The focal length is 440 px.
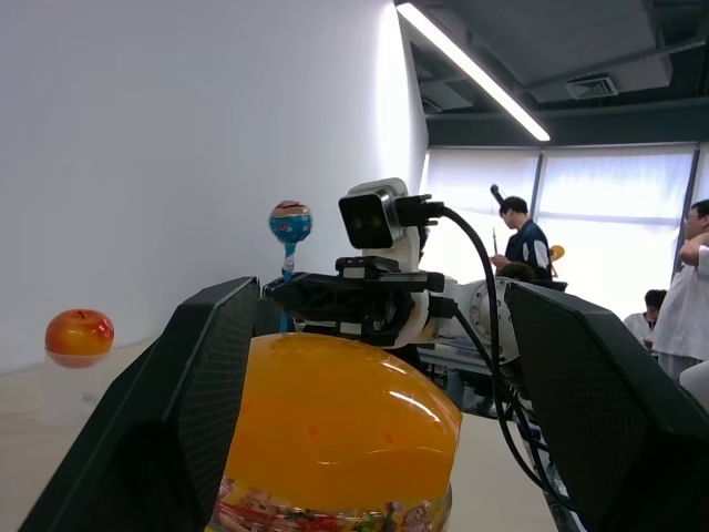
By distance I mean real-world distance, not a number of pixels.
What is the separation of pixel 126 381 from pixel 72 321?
2.078 ft

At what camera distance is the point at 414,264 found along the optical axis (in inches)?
13.02

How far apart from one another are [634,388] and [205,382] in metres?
0.063

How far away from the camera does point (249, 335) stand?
98 mm

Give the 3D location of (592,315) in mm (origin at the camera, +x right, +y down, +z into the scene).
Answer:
(41, 8, 74)

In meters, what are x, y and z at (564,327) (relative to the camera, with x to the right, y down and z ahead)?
(0.038, 0.011, 0.078)

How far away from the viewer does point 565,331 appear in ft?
0.254

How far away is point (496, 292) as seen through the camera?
0.362 metres

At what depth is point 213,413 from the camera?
0.073m

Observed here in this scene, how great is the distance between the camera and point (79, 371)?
58.4cm

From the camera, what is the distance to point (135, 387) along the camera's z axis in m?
0.061

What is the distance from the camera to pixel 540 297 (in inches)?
3.50

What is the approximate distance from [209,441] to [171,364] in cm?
1.7

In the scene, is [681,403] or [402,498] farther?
[402,498]

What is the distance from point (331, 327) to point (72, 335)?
45.8 cm

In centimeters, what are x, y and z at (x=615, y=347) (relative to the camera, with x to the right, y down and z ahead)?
(4.1, 1.2, 6.7)

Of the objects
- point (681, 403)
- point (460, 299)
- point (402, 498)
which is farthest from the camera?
point (460, 299)

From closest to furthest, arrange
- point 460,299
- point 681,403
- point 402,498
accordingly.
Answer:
point 681,403
point 402,498
point 460,299

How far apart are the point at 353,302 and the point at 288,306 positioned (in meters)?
0.041

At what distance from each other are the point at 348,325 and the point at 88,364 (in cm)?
47.4

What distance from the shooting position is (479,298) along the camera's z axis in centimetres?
37.0

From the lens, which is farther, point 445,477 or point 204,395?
point 445,477

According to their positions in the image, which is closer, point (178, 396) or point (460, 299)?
point (178, 396)
